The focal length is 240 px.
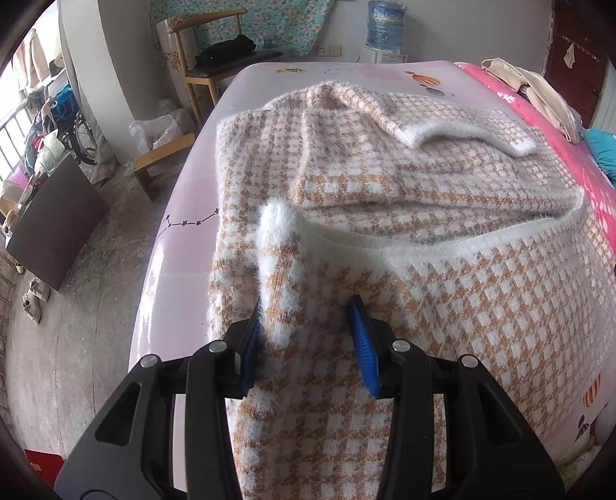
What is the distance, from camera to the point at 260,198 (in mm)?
154

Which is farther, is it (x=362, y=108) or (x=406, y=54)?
(x=406, y=54)

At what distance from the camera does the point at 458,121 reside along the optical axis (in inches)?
7.07

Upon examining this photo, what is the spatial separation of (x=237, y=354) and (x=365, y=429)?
0.237 feet

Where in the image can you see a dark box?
[57, 223]

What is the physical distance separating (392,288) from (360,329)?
3.6 centimetres

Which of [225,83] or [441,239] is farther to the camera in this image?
[225,83]

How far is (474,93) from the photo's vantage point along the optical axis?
32.3 centimetres

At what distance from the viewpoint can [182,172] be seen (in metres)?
0.220

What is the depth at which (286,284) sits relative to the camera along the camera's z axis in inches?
3.64

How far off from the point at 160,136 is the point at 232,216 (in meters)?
1.282

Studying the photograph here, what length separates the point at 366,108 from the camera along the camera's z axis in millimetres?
197

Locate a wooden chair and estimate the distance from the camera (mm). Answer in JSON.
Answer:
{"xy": [205, 80], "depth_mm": 735}

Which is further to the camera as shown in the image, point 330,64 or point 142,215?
point 142,215

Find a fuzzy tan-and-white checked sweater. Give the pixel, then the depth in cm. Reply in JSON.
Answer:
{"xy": [423, 307], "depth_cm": 10.5}

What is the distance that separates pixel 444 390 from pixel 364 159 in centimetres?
15.0

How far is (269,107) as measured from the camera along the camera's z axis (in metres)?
0.224

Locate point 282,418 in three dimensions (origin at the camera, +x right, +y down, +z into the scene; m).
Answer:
(-0.011, 0.073, 0.080)

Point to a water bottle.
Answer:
(385,27)

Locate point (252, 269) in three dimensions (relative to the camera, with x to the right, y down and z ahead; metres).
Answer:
(-0.032, 0.013, 0.132)

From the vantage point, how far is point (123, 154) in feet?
3.420
